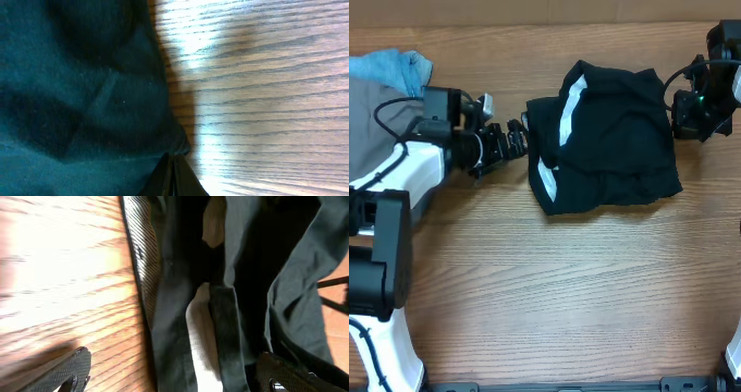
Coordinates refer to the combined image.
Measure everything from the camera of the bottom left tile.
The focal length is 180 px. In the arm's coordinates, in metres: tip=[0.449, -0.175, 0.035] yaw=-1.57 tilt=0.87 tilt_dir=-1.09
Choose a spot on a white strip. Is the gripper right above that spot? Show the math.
White strip: at (201, 334)
Spot straight below the gripper: (128, 337)
Gap right in the picture ≈ 0.043 m
Gap up in the picture ≈ 0.000 m
Picture right, in the arm's axes = (cos(yaw), sin(yaw)) = (cos(-1.57), sin(-1.57)) = (0.001, -1.000)
Picture up, in the arm's axes = (-sin(yaw), cos(yaw)) = (1.000, 0.001)
Move = gap right * picture right + gap up * picture up = 0.043 * (0.001, -1.000) + 0.000 * (1.000, 0.001) = (0.000, -0.043) m
Target = tip + move = (0.449, -0.175) + (0.000, -0.043) = (0.449, -0.218) m
Length of the move = sqrt(0.000^2 + (-0.043)^2) = 0.043 m
Lined up (within 0.02 m)? 0.043 >= 0.02, so no
